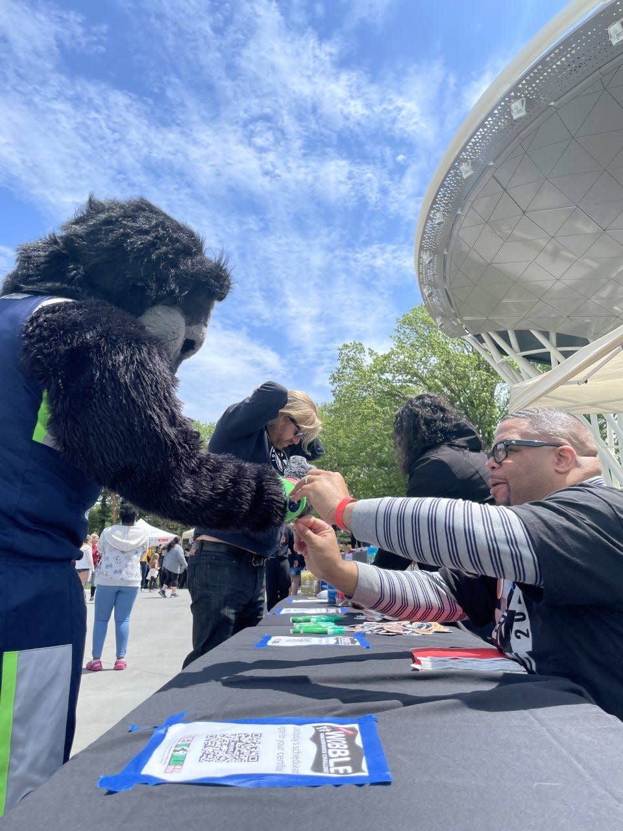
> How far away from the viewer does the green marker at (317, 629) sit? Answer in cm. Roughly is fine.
173
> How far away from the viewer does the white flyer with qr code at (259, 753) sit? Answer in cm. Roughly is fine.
83
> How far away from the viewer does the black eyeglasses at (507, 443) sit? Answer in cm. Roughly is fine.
142
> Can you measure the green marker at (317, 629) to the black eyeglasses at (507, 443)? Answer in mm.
690
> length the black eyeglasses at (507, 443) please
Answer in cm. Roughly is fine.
16
